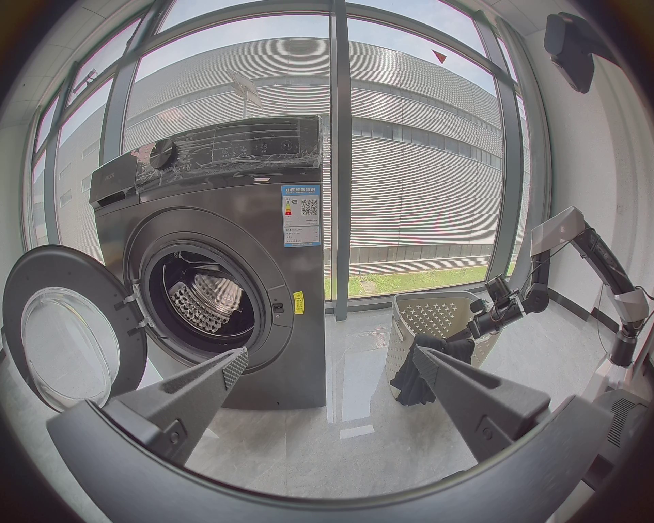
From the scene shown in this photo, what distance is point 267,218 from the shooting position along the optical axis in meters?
0.298

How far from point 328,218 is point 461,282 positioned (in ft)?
4.149

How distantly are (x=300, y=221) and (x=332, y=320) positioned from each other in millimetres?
844

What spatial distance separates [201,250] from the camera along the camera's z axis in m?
0.301

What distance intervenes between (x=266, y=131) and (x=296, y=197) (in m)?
0.127

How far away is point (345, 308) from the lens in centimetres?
101.1

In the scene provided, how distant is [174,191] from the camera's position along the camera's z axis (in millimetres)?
251

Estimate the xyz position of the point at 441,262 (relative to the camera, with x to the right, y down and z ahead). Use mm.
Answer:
(852, 5, 1174)

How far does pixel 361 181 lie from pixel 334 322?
818 millimetres

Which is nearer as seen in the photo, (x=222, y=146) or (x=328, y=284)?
(x=222, y=146)

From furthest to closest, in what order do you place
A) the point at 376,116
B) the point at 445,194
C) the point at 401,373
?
1. the point at 445,194
2. the point at 376,116
3. the point at 401,373

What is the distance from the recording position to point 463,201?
1033mm

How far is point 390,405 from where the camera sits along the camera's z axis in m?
0.522

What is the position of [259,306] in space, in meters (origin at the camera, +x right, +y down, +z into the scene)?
(-0.143, 0.096, 0.358)

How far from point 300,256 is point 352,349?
67.6 centimetres

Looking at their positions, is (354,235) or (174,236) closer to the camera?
(174,236)

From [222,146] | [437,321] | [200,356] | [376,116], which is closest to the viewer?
[222,146]

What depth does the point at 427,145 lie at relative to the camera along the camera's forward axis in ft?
2.861

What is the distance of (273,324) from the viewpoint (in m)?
0.381

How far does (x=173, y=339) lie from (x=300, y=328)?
0.365m

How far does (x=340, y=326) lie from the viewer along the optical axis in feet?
3.223

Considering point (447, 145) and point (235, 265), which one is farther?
point (447, 145)

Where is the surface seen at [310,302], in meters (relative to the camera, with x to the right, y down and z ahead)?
(-0.034, 0.087, 0.366)
